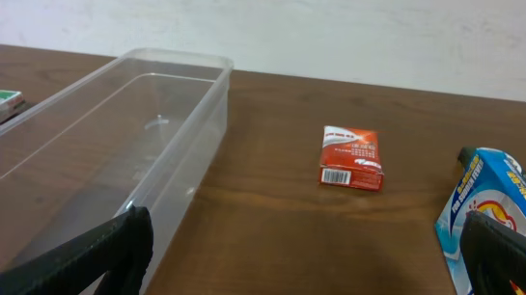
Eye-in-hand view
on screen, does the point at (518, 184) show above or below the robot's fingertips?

In the photo, the point at (518, 184) is above the robot's fingertips.

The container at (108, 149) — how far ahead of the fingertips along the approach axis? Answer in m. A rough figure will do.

Close to 0.23 m.

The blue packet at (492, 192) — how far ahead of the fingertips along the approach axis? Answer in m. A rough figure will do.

Close to 0.13 m.

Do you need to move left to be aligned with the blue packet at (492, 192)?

No

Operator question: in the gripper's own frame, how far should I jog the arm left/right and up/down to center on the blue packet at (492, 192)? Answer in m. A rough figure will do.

Move the gripper 0.14 m to the right and 0.08 m down.

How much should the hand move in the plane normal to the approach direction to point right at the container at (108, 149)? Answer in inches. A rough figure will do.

The in-plane displacement from the gripper axis to the container at (108, 149) amounts to 9 in to the left and 4 in down.

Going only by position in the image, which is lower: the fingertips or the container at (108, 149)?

In the image, the fingertips appear lower than the container at (108, 149).

